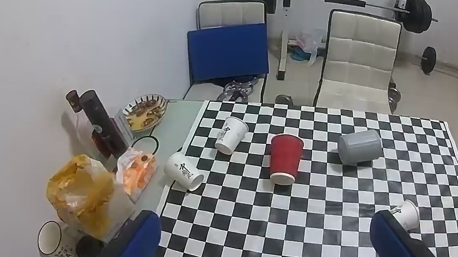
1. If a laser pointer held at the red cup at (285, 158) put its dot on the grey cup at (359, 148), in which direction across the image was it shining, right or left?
Right
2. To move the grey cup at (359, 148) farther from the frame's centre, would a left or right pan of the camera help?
Left
